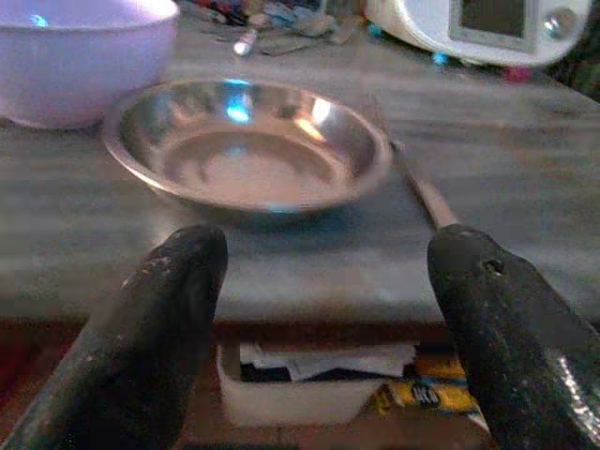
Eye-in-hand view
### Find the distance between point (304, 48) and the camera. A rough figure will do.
Roughly 46cm

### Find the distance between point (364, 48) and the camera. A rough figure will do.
Roughly 50cm

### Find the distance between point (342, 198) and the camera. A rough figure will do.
Roughly 17cm

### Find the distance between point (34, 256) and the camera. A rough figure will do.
Roughly 16cm

